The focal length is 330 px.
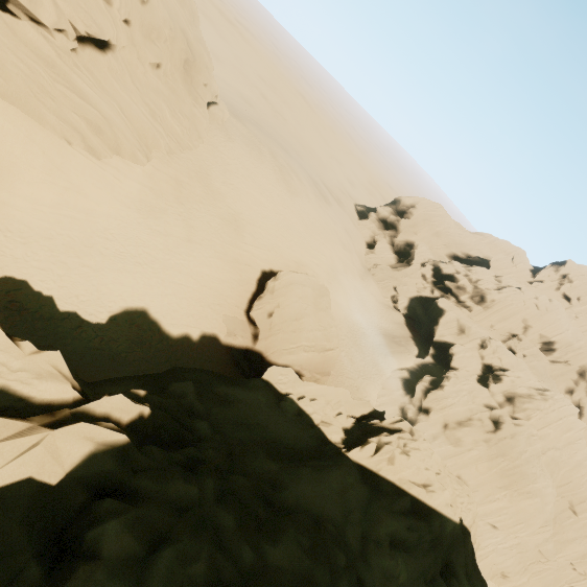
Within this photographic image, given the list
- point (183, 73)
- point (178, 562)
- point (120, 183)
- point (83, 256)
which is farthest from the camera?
point (183, 73)

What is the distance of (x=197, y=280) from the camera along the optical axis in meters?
26.0

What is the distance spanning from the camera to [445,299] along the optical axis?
57955mm

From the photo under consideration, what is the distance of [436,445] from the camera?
107 ft

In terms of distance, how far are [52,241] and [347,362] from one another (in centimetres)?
2930

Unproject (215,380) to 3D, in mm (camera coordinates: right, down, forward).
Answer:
(-3348, 3725, 14183)

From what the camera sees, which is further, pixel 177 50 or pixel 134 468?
pixel 177 50

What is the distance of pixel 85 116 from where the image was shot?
70.5ft

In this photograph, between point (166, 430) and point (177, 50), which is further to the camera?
point (177, 50)

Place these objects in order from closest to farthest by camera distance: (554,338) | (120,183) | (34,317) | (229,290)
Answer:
(34,317), (120,183), (229,290), (554,338)

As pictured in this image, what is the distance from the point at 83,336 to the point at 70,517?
52.1 feet

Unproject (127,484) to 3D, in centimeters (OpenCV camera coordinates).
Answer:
(-308, 353, 610)

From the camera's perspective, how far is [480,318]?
5508cm

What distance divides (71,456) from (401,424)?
1692 cm

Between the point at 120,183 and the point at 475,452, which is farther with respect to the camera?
the point at 475,452

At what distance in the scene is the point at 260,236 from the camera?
34.1m

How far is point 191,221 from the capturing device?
27.6 meters

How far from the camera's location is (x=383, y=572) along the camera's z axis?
37.6 feet

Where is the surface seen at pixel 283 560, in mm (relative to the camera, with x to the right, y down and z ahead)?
(-254, 6491, 8090)

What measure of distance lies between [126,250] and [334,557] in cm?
2102

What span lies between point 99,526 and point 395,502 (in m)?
12.4

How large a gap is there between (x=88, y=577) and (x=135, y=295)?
1950cm

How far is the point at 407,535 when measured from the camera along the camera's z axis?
1300 cm
